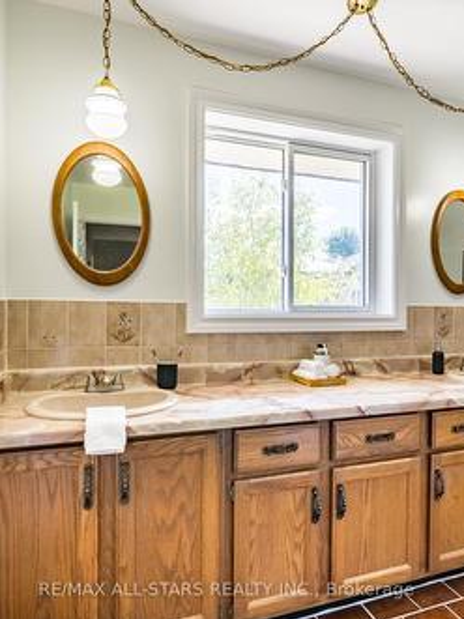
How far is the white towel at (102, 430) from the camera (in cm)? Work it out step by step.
Endpoints: (104, 405), (104, 455)
True size: about 15.6 cm
Size in pixels = 455 - 405 = 50 px
Focal length: about 400 px
Distance = focal length * true size / size in pixels = 400 * 15.6 / 50 = 124.8 cm
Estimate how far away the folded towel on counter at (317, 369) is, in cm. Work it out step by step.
Endpoints: (292, 372), (341, 373)
True size: about 25.4 cm
Size in pixels = sqrt((341 - 292)^2 + (373 - 372)^2) = 49 px
Distance = focal length * true size / size in pixels = 400 * 25.4 / 49 = 207.3 cm
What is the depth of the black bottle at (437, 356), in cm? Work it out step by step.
Endpoints: (438, 337), (438, 375)
True size: about 22.4 cm
Size in pixels = 375 - 337 = 38 px
Distance = focal length * true size / size in pixels = 400 * 22.4 / 38 = 235.8 cm
